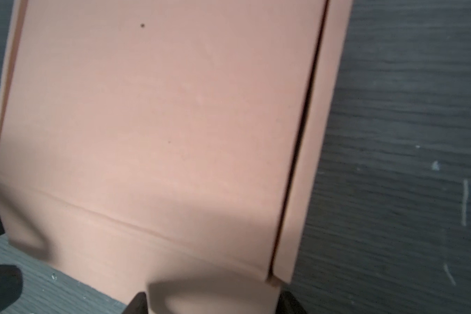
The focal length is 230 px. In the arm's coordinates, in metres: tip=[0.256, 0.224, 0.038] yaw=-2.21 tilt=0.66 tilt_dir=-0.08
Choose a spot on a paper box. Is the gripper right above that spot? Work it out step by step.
Paper box: pixel (170, 70)
Where the gripper would land: (211, 303)
Gap right in the image ≈ -0.010 m
Gap up in the image ≈ 0.085 m
Image right, in the arm's axes = (cos(yaw), sin(yaw)) = (cos(-2.21), sin(-2.21)) = (-0.597, -0.803)
Image up, in the arm's axes = (-sin(yaw), cos(yaw)) = (0.803, -0.597)
Move = gap right · image right + gap up · image up = -0.010 · (-0.597, -0.803) + 0.085 · (0.803, -0.597) = (0.074, -0.043) m
Target = tip + move = (0.256, 0.224) + (0.074, -0.043) = (0.330, 0.181) m
Length of the move = √(0.074² + (-0.043)²) = 0.086 m
Lined up (within 0.02 m)? 0.086 ≥ 0.02, so no
